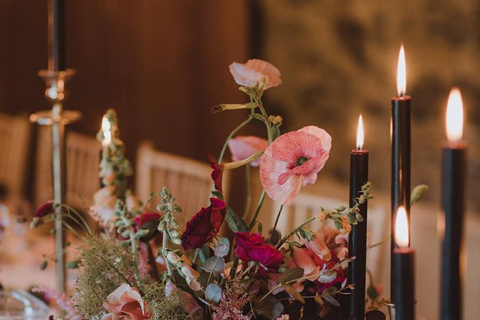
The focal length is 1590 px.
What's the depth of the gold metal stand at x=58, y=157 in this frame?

Approximately 2.16 meters.

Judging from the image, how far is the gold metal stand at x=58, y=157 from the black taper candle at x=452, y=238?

Around 0.86 meters, point to point.

